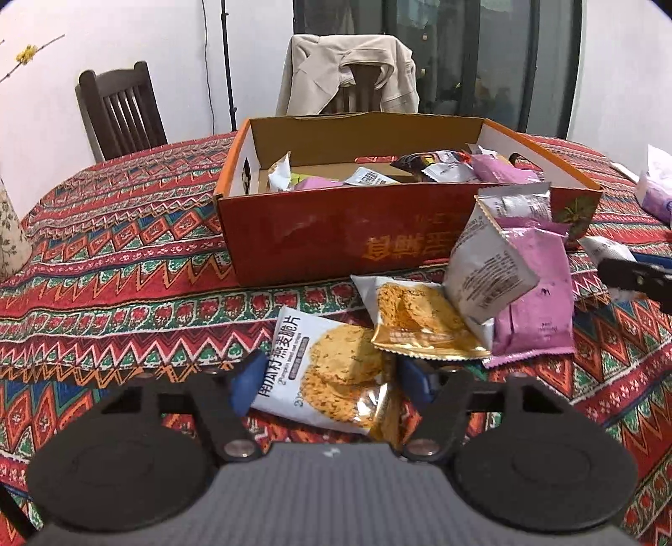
[request] So how far away from us is the beige jacket near (349, 72) in this picture (m)? Reply in plain English.
[reply] The z-distance from the camera to the beige jacket near (349, 72) is 1.018 m.
[request] I'd like to know how much farther the purple packet near (534, 303) is than the white packet near (487, 269) from where the camera is. Use m. Reply in plain English.
[reply] The purple packet near (534, 303) is more remote from the camera than the white packet near (487, 269) by 0.023 m.
[request] Depth estimate for the gold cracker packet near (416, 319), please. Use m. Reply in plain English.
[reply] The gold cracker packet near (416, 319) has a depth from the camera of 0.160 m.
[request] How far back from the lens is the point at (237, 224) (m)? Reply in plain English.
[reply] The distance from the camera to the point at (237, 224) is 0.175 m.
[request] is the point at (217, 94) nearer to camera compared to the point at (406, 290)
Answer yes or no.
[reply] no
[request] what's the real distance the gold cracker packet near (416, 319) to the open red cardboard box near (319, 235)
Use m. Reply in plain English.
[reply] Straight-line distance, the gold cracker packet near (416, 319) to the open red cardboard box near (319, 235): 0.076 m.
[request] Roughly how far is the white packet near (487, 269) from the purple packet near (534, 303) in the actual scene (m)? Reply in plain English.
[reply] Measured in 3D, the distance from the white packet near (487, 269) to the purple packet near (534, 303) is 0.055 m.
